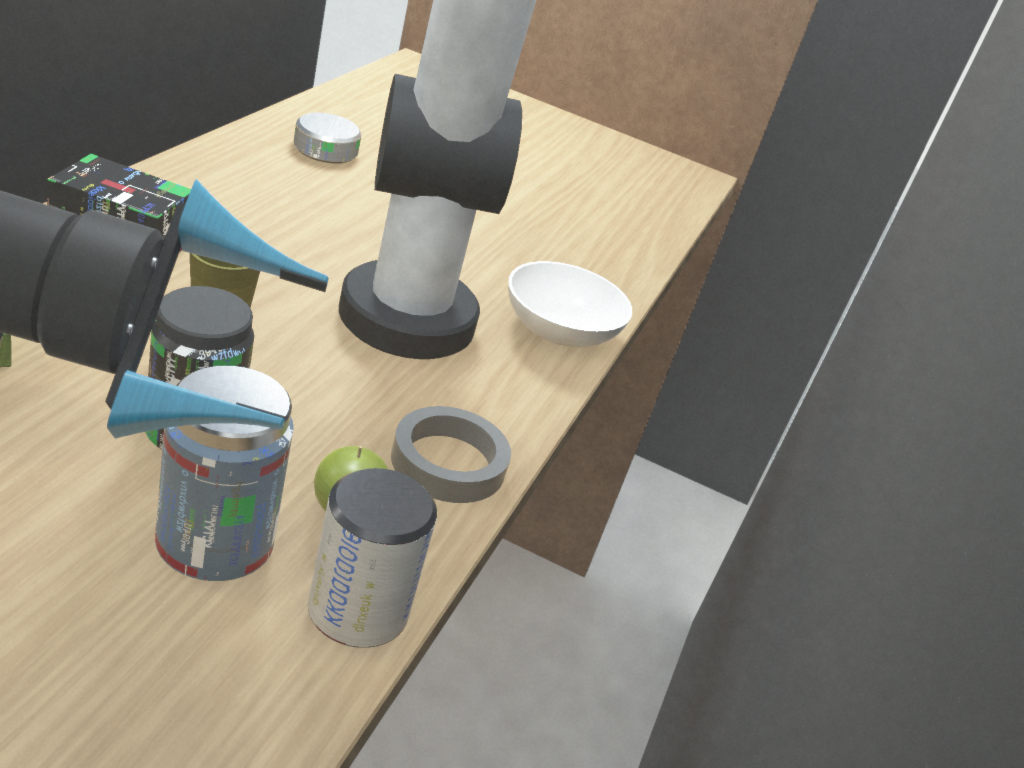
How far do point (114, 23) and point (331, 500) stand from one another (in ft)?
3.091

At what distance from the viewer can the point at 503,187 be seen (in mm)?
980

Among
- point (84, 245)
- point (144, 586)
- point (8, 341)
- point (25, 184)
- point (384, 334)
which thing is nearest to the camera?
point (84, 245)

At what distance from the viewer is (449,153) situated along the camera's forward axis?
3.145 ft

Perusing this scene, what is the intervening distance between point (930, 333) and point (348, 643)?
1.610ft

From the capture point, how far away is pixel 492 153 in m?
0.964

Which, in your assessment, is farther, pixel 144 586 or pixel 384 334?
pixel 384 334

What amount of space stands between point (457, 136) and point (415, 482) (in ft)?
1.169

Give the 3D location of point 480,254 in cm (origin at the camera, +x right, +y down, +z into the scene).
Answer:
(-3.8, -15.5, 128.0)

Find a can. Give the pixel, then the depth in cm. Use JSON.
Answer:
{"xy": [327, 138], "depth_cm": 135.9}

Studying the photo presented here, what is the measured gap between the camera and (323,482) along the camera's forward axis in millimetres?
828

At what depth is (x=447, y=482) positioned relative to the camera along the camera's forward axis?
89.2 centimetres

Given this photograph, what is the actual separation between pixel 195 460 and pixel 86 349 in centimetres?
22.8

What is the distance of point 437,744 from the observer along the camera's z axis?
1788 mm

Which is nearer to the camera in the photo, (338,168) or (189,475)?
(189,475)

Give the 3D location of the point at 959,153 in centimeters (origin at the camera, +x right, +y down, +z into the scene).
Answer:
(48.8, -25.1, 116.7)

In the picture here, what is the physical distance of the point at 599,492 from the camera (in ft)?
6.856

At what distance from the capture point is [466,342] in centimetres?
109.3
